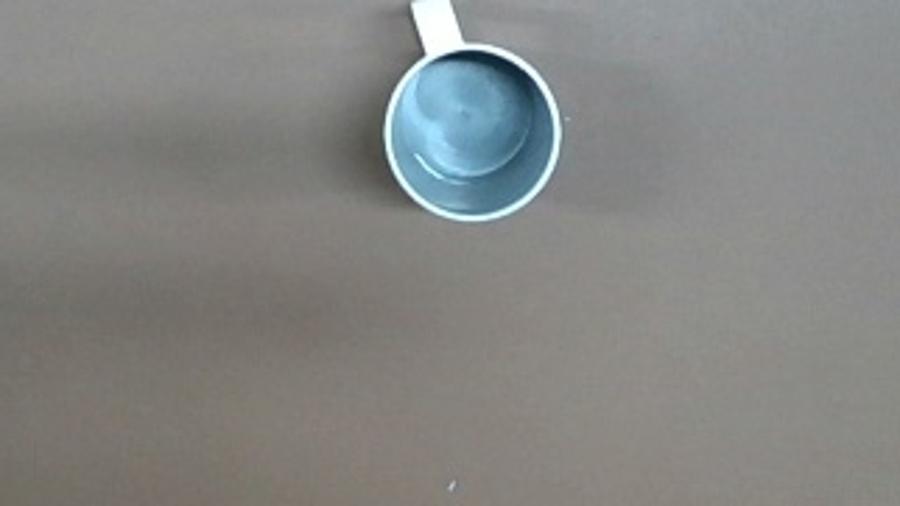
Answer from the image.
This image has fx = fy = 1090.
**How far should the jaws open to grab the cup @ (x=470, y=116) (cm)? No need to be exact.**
About 10 cm.

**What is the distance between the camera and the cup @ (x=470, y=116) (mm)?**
About 590 mm.

